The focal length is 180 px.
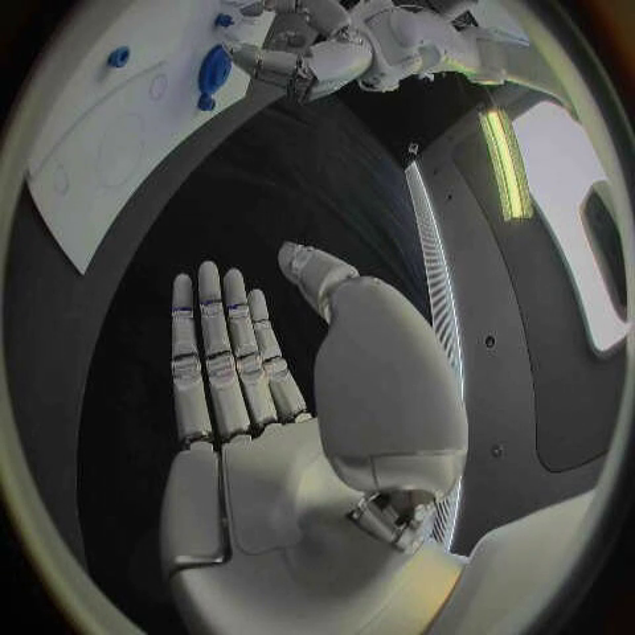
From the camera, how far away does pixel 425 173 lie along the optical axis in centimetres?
207.3

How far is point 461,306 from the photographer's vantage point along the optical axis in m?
1.392

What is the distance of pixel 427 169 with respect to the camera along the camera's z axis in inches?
80.13

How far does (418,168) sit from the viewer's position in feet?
7.205

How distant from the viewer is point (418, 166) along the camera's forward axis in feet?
7.231

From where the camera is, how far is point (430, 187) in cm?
195.6

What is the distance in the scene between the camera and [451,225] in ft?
5.294
